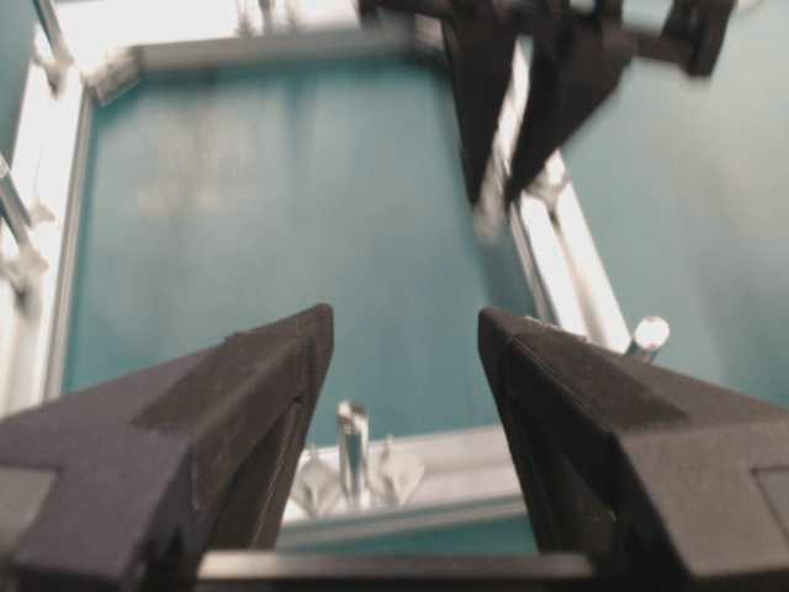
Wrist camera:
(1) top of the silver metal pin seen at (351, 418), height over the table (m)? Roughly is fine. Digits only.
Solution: 0.08
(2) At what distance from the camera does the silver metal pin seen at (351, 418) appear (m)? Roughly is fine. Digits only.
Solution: 0.29
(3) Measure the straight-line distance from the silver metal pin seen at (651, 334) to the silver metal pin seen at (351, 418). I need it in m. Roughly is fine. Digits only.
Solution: 0.12
